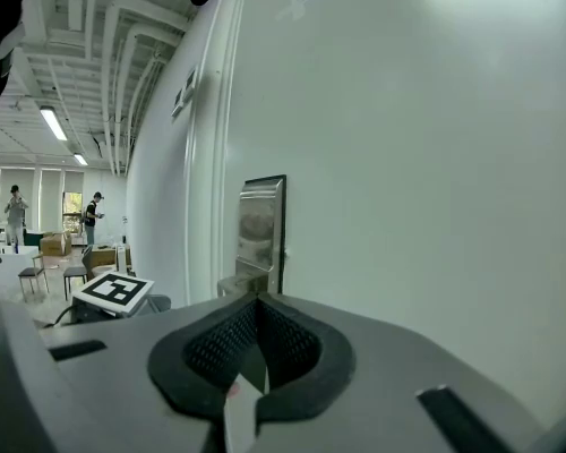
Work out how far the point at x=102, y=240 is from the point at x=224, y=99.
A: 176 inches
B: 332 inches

A

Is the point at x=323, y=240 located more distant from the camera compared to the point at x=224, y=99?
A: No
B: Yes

A

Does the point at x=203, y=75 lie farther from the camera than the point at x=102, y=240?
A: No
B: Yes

A

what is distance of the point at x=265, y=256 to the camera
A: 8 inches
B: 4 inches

A

